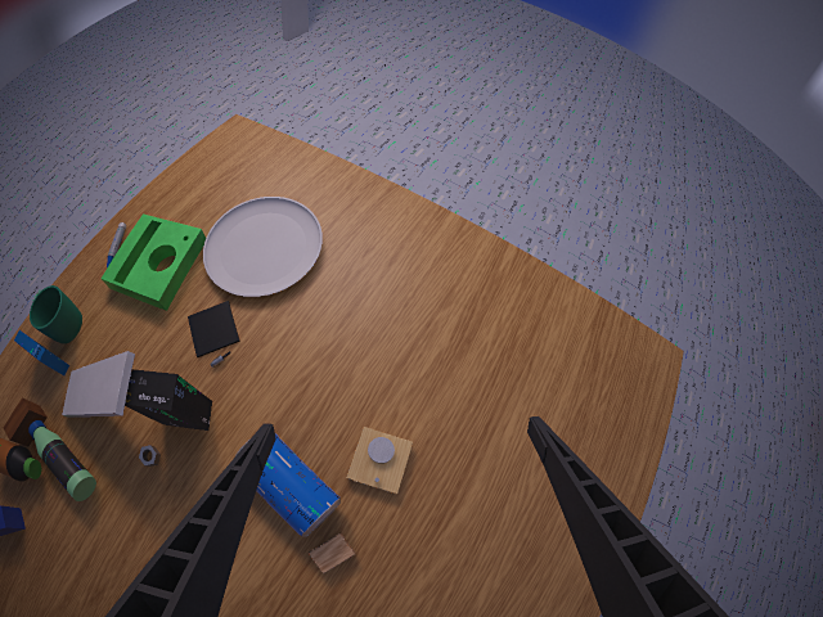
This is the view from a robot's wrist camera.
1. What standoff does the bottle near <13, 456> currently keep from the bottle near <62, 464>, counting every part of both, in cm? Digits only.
1
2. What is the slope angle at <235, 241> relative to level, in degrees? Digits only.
0
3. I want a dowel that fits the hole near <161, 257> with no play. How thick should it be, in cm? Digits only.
5
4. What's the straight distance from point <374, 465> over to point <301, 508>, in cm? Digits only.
11
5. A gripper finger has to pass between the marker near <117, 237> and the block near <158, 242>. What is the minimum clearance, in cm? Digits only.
2
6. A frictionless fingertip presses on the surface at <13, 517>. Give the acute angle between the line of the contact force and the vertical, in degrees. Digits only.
90
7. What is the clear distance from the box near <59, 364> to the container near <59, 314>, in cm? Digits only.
2
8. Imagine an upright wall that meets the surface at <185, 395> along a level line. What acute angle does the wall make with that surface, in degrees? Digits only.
0
